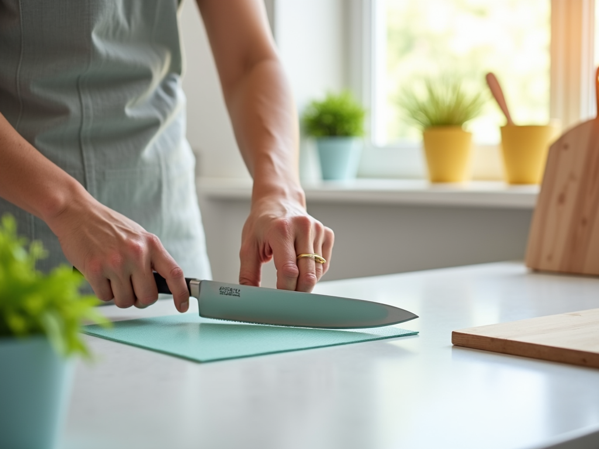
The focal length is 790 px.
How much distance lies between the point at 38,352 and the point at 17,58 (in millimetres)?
852

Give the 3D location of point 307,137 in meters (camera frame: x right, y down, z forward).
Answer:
(0.02, -0.24, 2.21)

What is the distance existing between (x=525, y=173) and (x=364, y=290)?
0.73 metres

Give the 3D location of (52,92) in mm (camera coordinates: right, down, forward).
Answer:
(-356, -190, 1135)

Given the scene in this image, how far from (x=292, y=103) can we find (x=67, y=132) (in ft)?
1.14

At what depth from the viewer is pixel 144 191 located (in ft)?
4.11

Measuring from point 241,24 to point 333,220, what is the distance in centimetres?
83

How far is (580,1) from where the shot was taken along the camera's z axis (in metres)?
1.79

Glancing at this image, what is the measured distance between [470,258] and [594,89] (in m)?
0.48

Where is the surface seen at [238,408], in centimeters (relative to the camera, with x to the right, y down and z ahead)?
(-4, 13, 55)

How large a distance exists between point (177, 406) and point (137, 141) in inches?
29.3

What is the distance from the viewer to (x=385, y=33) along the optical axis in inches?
89.7

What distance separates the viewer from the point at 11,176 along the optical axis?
928 mm

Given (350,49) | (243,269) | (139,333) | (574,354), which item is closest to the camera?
(574,354)

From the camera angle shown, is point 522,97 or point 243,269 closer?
point 243,269

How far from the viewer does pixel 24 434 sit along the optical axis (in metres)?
0.40

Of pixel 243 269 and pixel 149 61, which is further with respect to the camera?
pixel 149 61

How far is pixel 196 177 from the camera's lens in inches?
94.7

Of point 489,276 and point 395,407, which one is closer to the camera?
point 395,407

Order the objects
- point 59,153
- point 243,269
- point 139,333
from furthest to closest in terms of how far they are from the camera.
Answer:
point 59,153 → point 243,269 → point 139,333

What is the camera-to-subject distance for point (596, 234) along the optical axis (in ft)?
4.43

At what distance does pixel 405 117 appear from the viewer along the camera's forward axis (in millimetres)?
2191

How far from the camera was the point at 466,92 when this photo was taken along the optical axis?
1.94 m
